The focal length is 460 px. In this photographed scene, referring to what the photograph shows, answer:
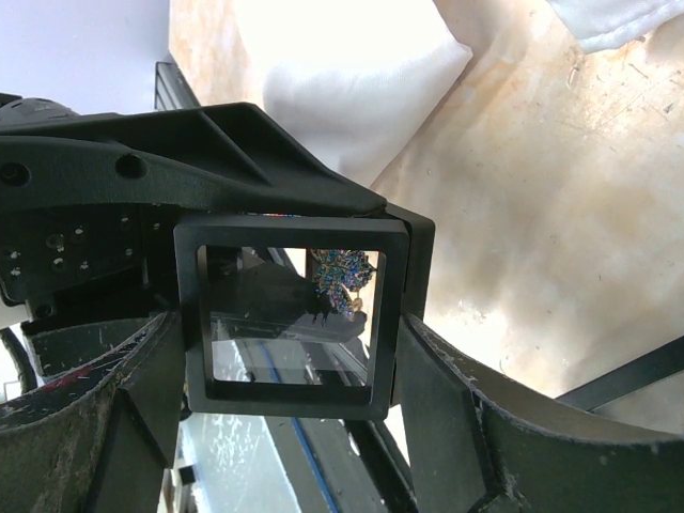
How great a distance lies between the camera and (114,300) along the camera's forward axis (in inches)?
6.88

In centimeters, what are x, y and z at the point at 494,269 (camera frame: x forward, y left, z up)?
(18.4, -5.8, -0.5)

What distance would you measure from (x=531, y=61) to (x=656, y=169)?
0.055 metres

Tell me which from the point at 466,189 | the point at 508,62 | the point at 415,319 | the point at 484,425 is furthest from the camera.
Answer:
the point at 466,189

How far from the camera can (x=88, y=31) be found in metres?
0.607

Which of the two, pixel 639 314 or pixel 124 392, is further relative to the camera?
pixel 639 314

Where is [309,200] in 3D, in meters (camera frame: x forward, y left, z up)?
(0.148, 0.011, 0.018)

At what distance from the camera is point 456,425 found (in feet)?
0.290

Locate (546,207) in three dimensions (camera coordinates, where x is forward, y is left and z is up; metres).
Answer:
(0.162, -0.069, 0.016)

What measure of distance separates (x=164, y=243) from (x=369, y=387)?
101mm

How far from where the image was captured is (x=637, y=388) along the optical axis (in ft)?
0.416

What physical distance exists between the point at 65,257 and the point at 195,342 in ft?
0.199

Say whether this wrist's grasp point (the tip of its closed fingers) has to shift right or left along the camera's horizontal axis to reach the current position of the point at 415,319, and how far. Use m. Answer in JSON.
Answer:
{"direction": "right", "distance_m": 0.037}

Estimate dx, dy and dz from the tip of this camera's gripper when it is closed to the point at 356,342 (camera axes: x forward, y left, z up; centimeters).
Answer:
(1.8, -2.1, -0.9)

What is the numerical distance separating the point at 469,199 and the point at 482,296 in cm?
3.9

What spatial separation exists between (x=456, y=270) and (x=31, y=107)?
0.219 metres

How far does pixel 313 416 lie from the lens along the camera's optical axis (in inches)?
6.15

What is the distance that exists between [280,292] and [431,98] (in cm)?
9.4

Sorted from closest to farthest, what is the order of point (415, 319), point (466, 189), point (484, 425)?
1. point (484, 425)
2. point (415, 319)
3. point (466, 189)

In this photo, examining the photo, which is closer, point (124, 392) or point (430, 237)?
point (124, 392)

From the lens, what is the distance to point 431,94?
0.179 m

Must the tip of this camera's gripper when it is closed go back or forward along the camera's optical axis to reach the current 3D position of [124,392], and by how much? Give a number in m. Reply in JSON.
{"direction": "back", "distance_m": 0.065}

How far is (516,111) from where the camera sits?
168 millimetres

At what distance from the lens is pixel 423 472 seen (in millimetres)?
111

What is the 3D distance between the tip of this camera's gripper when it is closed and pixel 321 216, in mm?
36

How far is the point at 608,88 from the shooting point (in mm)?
141

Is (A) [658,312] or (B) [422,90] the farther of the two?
(B) [422,90]
